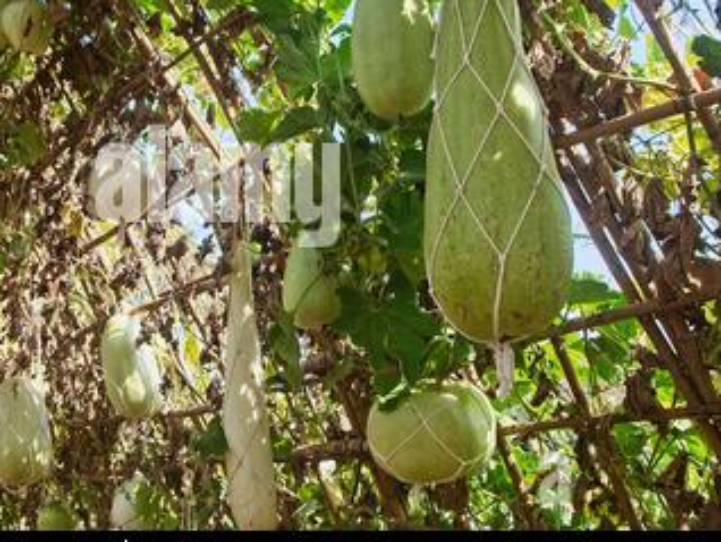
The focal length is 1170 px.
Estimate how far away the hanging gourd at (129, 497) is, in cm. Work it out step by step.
Endpoints: (136, 472), (135, 529)
Real size: about 14.1 cm
Size in the image = sqrt((136 - 135)^2 + (529 - 472)^2) = 57 px
Depth = focal length * real size / size in the image = 1170 * 14.1 / 57 = 289.4 cm
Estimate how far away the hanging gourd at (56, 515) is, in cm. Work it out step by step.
Endpoints: (36, 520), (75, 520)
Real size: about 10.6 cm
Size in the image = 75 - 36 = 39 px
Depth = focal length * real size / size in the image = 1170 * 10.6 / 39 = 318.0 cm
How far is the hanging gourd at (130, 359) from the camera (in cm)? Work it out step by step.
Endpoints: (121, 312), (138, 418)
Real size: about 22.6 cm
Size in the image = sqrt((138 - 121)^2 + (418 - 312)^2) = 107 px
Depth = focal length * real size / size in the image = 1170 * 22.6 / 107 = 247.1 cm
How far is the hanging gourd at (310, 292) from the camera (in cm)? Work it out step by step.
Endpoints: (310, 248), (310, 329)
Real size: about 12.5 cm
Size in the image = 329 - 248 = 81 px
Depth = focal length * real size / size in the image = 1170 * 12.5 / 81 = 180.6 cm
